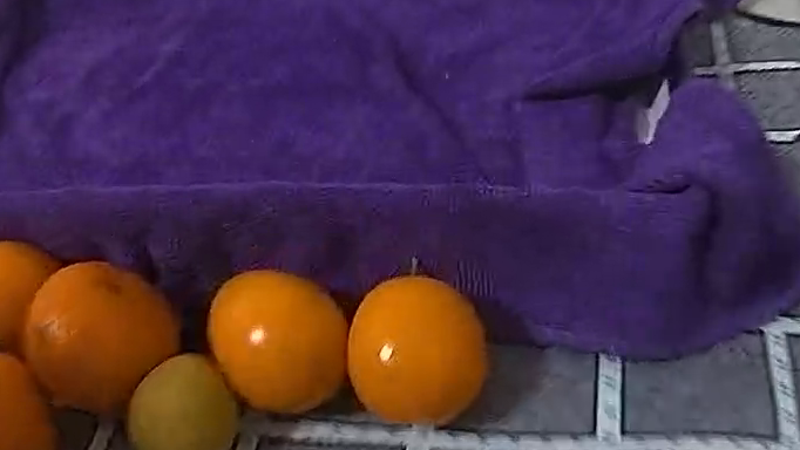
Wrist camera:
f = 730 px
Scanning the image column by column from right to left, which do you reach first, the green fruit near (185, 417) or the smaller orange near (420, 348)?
the smaller orange
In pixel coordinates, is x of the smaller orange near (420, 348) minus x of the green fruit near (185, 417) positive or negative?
positive
